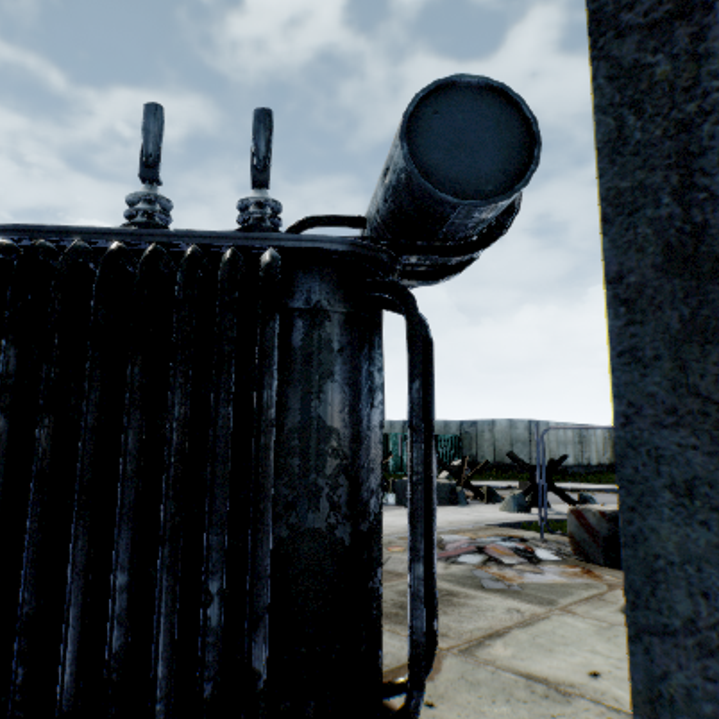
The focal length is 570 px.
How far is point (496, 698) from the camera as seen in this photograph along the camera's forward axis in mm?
4313

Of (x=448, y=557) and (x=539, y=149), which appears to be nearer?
(x=539, y=149)

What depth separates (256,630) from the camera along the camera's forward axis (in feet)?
8.28

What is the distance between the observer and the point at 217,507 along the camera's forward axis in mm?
2575

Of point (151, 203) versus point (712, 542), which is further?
point (151, 203)

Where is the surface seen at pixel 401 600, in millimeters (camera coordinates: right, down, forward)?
(438, 2759, 6783)

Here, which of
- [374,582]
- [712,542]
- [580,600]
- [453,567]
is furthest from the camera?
[453,567]

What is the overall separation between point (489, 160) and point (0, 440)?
293cm

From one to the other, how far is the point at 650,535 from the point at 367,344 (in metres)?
2.37

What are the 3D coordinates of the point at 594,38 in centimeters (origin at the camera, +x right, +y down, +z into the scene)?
(58, -81, 149)

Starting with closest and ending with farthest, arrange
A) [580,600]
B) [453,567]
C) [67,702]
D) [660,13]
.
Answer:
[660,13], [67,702], [580,600], [453,567]

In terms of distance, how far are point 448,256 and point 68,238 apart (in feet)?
7.54

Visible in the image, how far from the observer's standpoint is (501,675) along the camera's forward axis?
4.75 meters

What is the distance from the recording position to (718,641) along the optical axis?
120 centimetres

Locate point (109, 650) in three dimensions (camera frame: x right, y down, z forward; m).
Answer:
(-1.11, 1.27, 2.45)

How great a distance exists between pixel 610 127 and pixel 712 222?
35 centimetres

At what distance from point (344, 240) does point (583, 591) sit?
251 inches

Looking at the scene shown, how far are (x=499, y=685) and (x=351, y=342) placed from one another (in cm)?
300

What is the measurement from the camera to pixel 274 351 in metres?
2.74

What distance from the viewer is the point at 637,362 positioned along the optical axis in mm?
1351

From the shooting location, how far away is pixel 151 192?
3.51m

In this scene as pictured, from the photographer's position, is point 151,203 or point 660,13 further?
point 151,203

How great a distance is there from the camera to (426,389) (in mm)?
3905
